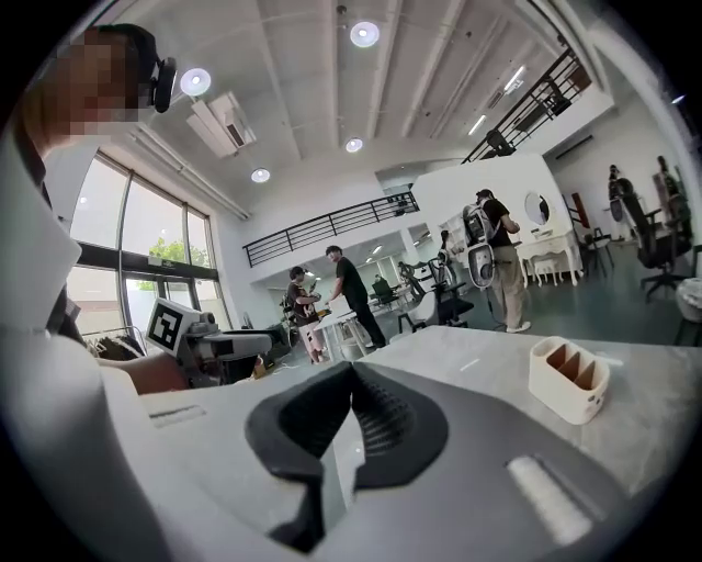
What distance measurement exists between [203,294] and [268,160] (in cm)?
469.1

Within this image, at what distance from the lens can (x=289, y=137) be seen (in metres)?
4.065

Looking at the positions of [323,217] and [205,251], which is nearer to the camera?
[205,251]

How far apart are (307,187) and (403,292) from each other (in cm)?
484.8

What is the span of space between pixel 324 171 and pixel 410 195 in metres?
3.434

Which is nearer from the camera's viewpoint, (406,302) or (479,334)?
(479,334)

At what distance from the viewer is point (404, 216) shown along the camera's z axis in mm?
5372

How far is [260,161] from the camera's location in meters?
4.457

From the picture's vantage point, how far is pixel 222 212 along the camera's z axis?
418.6cm

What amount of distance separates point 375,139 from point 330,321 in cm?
718.5

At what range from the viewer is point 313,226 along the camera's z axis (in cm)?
527.5

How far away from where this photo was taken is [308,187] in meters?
5.316

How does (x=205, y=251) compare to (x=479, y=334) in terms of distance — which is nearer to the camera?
(x=479, y=334)

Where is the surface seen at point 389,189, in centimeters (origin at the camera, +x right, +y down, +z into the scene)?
(171.0, -407.4, 680.3)

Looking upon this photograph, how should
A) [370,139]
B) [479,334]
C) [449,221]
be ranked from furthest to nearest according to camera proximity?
[370,139], [449,221], [479,334]

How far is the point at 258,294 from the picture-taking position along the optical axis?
518.3 centimetres

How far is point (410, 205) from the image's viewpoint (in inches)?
233.98

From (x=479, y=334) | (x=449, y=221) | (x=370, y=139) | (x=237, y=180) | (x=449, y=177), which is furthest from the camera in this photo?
(x=370, y=139)

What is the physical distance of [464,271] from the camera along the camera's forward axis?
382.5 cm

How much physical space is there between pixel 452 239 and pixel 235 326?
20.681ft

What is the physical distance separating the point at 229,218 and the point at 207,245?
4.237 ft

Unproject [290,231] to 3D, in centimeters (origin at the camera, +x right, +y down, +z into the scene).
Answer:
(-206.4, -163.5, 522.5)

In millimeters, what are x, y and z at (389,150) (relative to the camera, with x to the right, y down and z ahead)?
(1535, -5208, 5603)
